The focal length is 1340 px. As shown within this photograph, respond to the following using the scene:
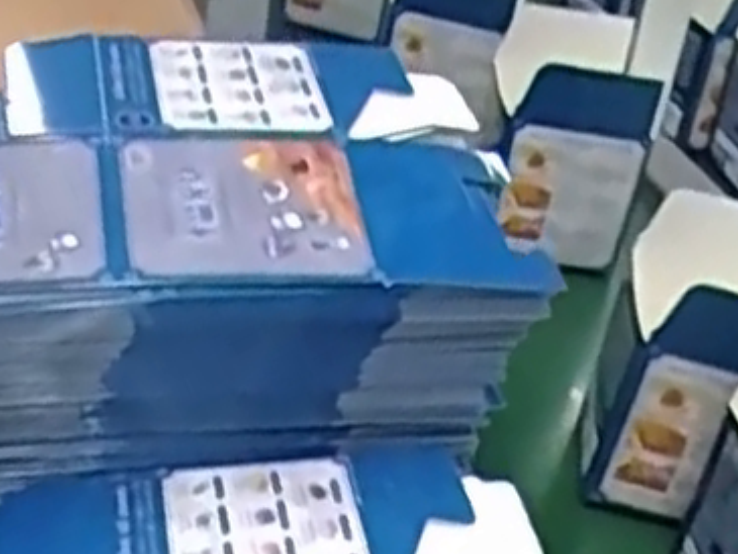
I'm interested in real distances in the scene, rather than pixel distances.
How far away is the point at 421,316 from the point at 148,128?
0.124 meters

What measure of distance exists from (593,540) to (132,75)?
30.0 cm

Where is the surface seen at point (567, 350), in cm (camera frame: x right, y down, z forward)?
(11.8, 4.4, 80.3)

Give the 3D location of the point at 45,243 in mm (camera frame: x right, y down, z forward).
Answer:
(-108, -11, 443)

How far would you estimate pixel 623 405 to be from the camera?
58.1 cm

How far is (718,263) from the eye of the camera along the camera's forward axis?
620 mm

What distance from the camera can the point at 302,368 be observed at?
467 millimetres

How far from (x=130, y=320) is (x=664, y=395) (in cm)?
24.7

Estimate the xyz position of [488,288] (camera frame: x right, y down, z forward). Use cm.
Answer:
(4.1, 0.4, 46.7)

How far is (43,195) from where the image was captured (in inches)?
17.92

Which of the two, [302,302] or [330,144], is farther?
[330,144]

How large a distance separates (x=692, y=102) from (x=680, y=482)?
37.1cm

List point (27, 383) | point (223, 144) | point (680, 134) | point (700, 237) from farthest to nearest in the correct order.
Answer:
point (680, 134) > point (700, 237) > point (223, 144) > point (27, 383)

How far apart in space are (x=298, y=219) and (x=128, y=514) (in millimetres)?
117

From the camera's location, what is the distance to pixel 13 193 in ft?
1.501

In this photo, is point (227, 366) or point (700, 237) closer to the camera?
point (227, 366)

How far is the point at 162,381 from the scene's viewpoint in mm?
458

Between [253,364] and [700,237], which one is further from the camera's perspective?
[700,237]

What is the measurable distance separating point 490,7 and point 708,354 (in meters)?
0.337

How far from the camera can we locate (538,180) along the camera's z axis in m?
0.731

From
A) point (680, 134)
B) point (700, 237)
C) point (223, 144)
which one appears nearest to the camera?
point (223, 144)

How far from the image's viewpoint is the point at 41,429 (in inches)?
18.03

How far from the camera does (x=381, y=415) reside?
19.32 inches
